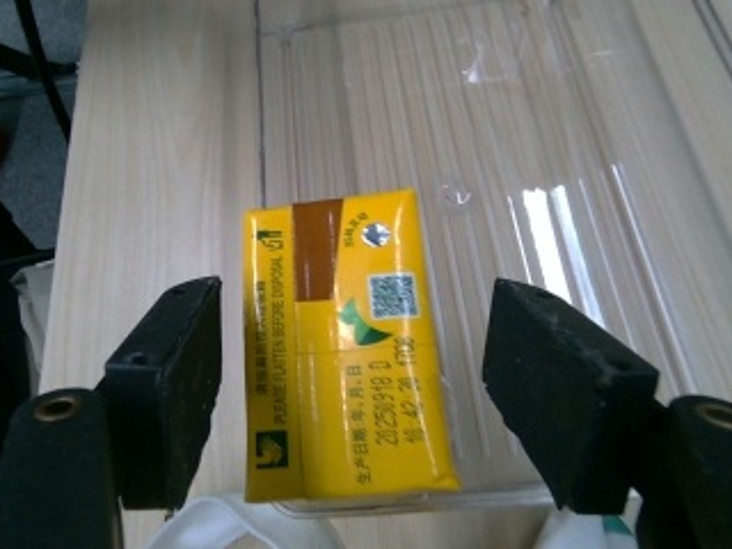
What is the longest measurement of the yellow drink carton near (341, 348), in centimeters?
About 6.2 cm
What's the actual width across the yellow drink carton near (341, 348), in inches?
About 1.5 in
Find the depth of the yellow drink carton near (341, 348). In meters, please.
About 0.100 m
